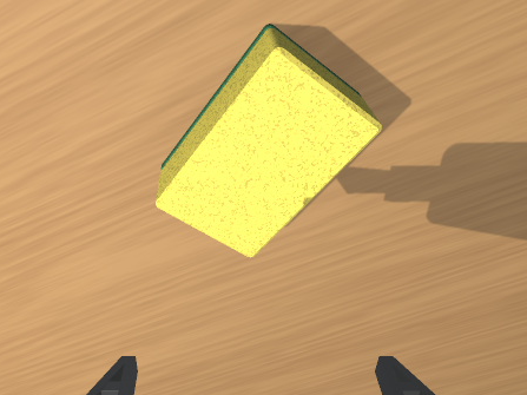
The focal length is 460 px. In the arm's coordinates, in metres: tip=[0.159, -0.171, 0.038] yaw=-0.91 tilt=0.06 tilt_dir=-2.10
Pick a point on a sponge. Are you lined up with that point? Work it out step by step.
Sponge: pixel (264, 145)
Where the gripper would land: (237, 174)
Offset right in the picture ≈ 0.011 m
Offset up in the picture ≈ 0.014 m
Picture right, in the arm's axes = (cos(yaw), sin(yaw)) = (cos(-0.91), sin(-0.91)) = (0.614, -0.790)
Picture up, in the arm's axes = (-sin(yaw), cos(yaw)) = (0.790, 0.614)
Move = offset right × picture right + offset up × picture up = 0.011 × (0.614, -0.790) + 0.014 × (0.790, 0.614) = (0.018, 0.000) m
Goal = tip + move = (0.159, -0.171) + (0.018, 0.000) = (0.177, -0.171) m
Length of the move = √(0.018² + 0.000²) = 0.018 m
Lined up (within 0.02 m)? 0.018 < 0.02, so yes
